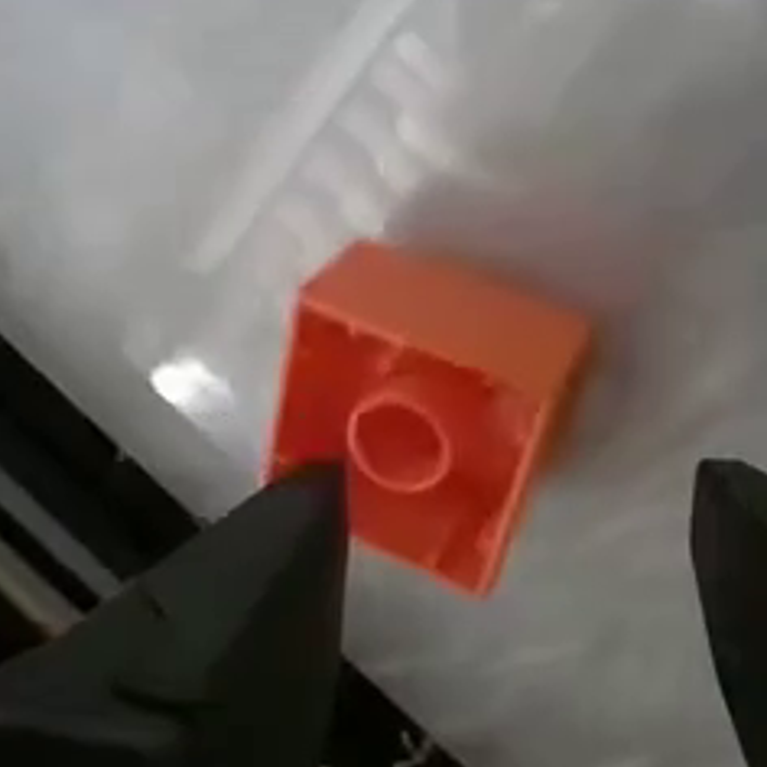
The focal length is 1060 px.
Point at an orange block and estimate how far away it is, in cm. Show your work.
Pixel: (430, 372)
Endpoints: (288, 358), (545, 461)
Span in the image = √((545 - 288)² + (461 - 358)²) = 277 px
Real span ≈ 3.5 cm
Distance from the camera = focal length · real span / span in the image = 1060 · 3.5 / 277 = 13.4 cm
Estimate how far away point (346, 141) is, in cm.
14.1
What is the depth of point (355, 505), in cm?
13.6
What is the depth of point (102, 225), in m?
0.161
